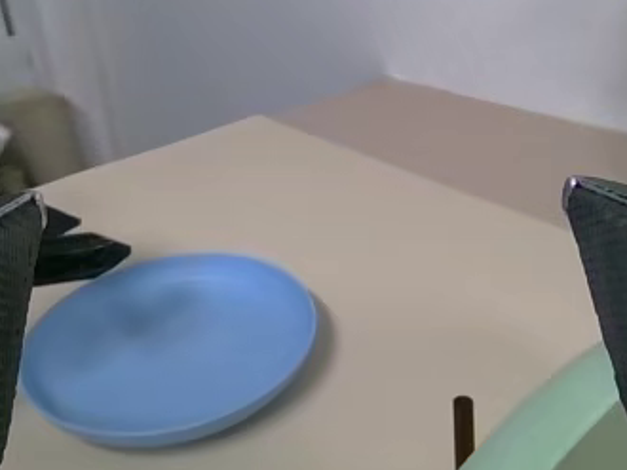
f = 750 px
Query: Depth estimate for the point at (95, 339), please.
Result: 50 cm
Query: Of the two, the point at (171, 347) and the point at (525, 118), which is closest to the camera?
Result: the point at (171, 347)
Query: camera to the point at (16, 328) distance pls
Result: 9 cm
Query: Distance of the point at (95, 339) relative to the point at (16, 328)?
Result: 43 cm
